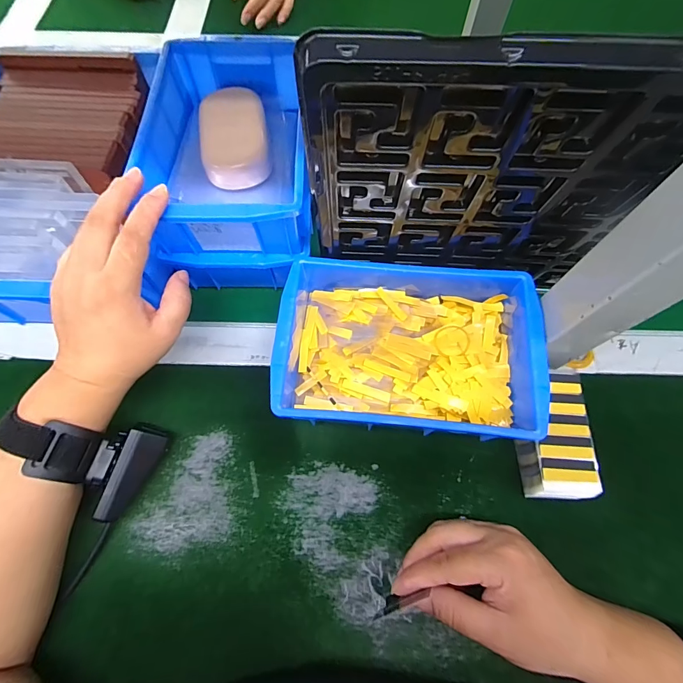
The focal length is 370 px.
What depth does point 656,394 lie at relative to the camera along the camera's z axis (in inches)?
13.41

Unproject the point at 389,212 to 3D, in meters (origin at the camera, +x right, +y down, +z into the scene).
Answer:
(0.032, -0.087, 0.251)

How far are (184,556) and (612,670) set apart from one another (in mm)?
285

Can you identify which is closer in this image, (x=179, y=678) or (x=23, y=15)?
(x=179, y=678)

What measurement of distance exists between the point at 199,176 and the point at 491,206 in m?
0.253

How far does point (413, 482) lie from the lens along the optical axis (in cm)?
30.8

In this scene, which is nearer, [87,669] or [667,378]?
[87,669]

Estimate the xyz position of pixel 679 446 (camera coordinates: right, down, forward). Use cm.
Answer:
(28.6, 8.9, 31.7)

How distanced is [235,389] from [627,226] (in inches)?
12.06

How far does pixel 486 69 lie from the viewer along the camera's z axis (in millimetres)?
143

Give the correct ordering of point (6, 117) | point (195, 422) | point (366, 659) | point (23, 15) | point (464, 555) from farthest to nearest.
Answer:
1. point (23, 15)
2. point (6, 117)
3. point (195, 422)
4. point (366, 659)
5. point (464, 555)

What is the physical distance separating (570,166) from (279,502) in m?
0.299

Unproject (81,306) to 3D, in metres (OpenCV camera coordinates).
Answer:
(-0.167, -0.023, 0.241)

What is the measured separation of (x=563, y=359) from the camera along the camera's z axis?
1.047 ft

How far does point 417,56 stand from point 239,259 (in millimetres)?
215

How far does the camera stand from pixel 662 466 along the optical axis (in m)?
0.309

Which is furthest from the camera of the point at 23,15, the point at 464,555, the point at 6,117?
the point at 23,15

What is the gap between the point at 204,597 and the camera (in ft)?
0.907

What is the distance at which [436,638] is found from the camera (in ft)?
0.877

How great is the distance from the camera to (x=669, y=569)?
0.917 feet

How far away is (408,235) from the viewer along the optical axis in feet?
0.928

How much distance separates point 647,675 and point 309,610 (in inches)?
8.11

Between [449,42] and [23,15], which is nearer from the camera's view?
[449,42]
